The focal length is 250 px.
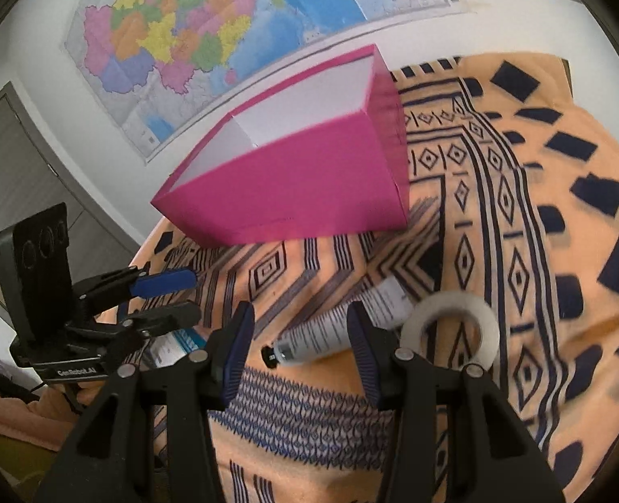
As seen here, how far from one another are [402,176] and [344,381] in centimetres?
16.2

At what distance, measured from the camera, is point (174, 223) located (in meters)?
0.30

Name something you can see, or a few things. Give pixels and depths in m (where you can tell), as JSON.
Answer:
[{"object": "cloth", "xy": [512, 234], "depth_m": 0.133}, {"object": "white tube", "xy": [342, 323]}, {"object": "white tape roll", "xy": [451, 327], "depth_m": 0.125}, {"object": "medicine box", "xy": [176, 347], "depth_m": 0.204}, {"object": "pink box", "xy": [310, 185], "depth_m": 0.181}]

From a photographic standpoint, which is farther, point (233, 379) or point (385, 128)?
point (385, 128)

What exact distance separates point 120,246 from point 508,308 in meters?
1.63

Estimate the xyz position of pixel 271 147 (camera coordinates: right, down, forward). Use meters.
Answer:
(-0.025, -0.071, 0.158)

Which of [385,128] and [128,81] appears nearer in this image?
[385,128]

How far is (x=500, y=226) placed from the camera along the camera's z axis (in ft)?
0.46

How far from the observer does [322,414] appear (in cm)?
12.8

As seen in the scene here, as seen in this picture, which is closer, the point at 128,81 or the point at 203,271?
the point at 203,271

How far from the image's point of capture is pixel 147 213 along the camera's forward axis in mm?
990

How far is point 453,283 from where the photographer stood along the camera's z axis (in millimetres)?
141

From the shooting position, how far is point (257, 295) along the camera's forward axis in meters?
0.23

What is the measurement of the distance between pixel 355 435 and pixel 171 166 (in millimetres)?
796

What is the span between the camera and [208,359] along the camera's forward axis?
0.242 ft

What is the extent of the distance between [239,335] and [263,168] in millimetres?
129

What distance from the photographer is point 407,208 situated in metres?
0.19

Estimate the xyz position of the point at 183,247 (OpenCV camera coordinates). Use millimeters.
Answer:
(-207, -5, 374)
